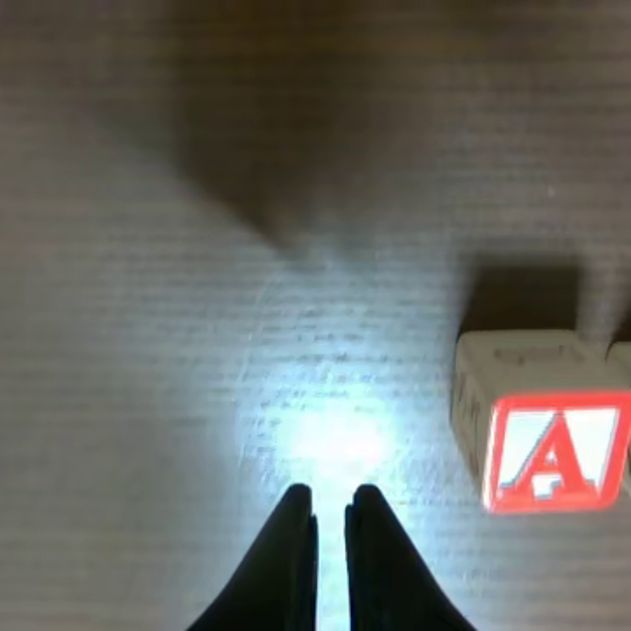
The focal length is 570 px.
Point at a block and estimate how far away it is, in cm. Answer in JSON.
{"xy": [542, 404], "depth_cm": 11.1}
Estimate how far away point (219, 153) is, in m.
0.120
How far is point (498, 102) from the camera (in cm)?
11.7
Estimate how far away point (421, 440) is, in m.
0.149
